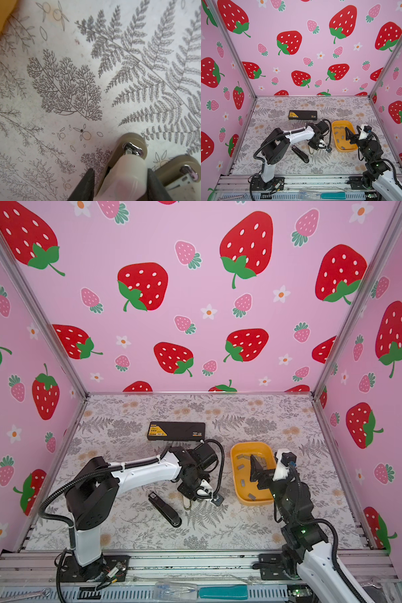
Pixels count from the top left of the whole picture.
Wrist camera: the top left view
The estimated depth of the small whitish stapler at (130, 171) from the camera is 0.08 m.
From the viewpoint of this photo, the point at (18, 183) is 0.17 m away.
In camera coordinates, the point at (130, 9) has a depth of 0.08 m.
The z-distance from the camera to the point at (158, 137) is 0.10 m.
